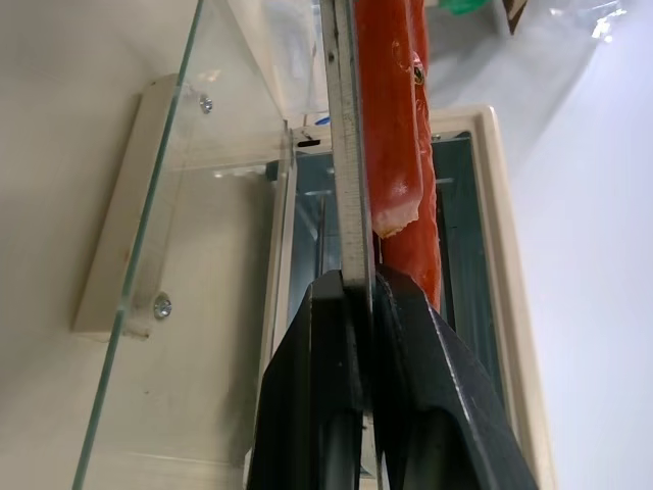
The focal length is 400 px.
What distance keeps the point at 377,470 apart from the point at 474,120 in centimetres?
28.1

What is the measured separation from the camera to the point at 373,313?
7.4 cm

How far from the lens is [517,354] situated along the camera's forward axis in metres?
0.234

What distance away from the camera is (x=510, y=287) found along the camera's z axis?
0.246 metres

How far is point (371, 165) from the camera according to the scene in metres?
0.084

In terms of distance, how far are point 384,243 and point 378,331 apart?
0.029m

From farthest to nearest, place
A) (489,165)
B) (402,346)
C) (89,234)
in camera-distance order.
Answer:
1. (489,165)
2. (89,234)
3. (402,346)

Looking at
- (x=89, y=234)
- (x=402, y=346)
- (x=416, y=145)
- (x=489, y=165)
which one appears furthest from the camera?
(x=489, y=165)

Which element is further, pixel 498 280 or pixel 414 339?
pixel 498 280

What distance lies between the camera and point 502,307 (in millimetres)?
247

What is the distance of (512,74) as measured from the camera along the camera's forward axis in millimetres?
809

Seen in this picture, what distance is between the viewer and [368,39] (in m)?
0.086

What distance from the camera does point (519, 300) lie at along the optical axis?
24.4cm

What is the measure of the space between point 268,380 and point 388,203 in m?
0.044

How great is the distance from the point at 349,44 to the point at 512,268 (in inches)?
8.57

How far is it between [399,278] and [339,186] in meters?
0.021

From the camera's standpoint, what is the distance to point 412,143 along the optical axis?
88 mm

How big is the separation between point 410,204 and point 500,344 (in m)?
0.190

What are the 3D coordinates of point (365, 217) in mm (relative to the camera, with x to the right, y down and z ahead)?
(8, -5, 75)

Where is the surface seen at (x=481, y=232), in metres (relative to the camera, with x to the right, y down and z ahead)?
(0.108, -0.009, 0.272)

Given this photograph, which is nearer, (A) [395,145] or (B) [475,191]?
(A) [395,145]

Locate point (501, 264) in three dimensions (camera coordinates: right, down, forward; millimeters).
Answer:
(113, 13, 253)

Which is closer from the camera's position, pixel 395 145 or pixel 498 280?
pixel 395 145
